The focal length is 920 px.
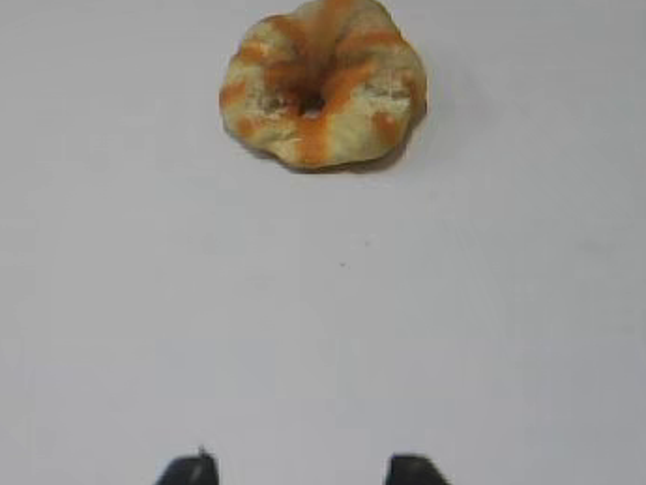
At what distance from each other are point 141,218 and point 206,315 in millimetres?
67

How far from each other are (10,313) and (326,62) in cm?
20.2

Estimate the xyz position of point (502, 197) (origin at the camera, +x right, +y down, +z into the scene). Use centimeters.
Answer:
(8.5, -2.1, 44.2)

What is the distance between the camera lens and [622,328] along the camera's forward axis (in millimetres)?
392

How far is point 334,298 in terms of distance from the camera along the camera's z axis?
1.309 feet

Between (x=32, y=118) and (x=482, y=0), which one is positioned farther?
(x=482, y=0)

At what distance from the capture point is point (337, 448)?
1.152ft

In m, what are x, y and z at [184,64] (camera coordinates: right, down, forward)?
(-0.076, -0.097, 0.506)

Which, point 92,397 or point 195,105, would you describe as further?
point 195,105

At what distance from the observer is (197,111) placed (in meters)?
0.480

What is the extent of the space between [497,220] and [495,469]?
128 millimetres

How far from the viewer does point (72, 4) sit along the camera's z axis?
544 mm

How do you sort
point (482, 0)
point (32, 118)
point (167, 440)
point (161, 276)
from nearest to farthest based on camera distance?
point (167, 440)
point (161, 276)
point (32, 118)
point (482, 0)

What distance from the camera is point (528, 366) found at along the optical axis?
37.8 centimetres

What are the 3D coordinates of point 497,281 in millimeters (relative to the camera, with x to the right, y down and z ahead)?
(76, 17, 407)

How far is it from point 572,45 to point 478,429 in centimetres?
25.2

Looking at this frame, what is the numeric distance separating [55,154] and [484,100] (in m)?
0.222

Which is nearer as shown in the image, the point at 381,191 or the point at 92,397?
the point at 92,397

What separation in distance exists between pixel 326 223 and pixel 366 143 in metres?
0.043

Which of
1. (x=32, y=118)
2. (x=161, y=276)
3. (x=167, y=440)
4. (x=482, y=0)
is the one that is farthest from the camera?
(x=482, y=0)

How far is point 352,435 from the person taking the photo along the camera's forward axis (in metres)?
0.355

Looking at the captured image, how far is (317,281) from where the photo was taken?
1.329 feet

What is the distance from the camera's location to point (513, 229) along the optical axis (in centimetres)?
42.8
